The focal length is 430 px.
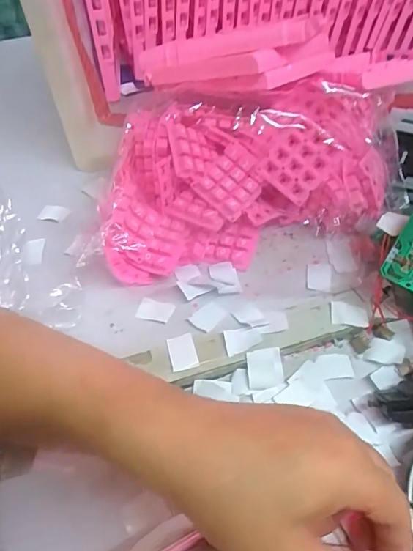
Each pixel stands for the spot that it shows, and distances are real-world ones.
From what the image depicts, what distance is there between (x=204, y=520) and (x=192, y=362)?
0.155 m

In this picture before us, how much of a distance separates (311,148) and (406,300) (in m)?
0.152

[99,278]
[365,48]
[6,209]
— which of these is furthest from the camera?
[365,48]

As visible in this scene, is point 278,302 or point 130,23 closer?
point 278,302

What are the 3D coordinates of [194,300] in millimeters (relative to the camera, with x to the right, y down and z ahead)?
(-10, 21, 365)

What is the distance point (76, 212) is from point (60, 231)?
1.02 inches

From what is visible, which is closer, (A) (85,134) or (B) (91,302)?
(B) (91,302)

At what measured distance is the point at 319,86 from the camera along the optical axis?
41.5 cm

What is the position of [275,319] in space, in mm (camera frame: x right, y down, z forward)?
(57, 36, 356)

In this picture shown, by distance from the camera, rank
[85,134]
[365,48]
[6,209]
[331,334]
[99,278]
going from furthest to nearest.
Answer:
[365,48]
[85,134]
[6,209]
[99,278]
[331,334]

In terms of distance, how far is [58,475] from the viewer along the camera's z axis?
0.991 ft

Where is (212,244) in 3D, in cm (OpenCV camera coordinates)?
(0.6, -2.8, 39.3)

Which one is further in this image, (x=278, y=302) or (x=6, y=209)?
(x=6, y=209)

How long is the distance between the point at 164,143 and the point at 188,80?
0.244 feet

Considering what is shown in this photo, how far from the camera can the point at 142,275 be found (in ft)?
1.225

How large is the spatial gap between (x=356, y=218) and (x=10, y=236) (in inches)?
12.41

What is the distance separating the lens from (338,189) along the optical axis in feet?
1.194

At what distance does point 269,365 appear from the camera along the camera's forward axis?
0.333 metres

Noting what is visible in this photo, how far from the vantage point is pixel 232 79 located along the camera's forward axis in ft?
1.265

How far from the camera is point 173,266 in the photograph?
1.222 ft

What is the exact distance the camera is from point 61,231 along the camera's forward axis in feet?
1.366

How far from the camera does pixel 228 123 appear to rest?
412 millimetres

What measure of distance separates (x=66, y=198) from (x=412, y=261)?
32.8 centimetres
